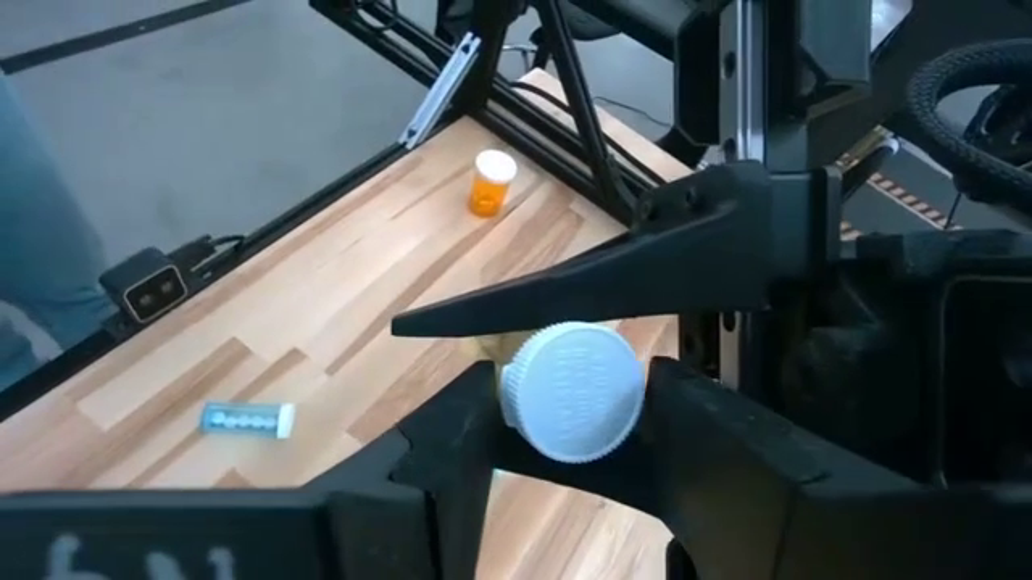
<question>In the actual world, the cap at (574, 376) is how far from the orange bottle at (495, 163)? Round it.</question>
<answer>0.50 m</answer>
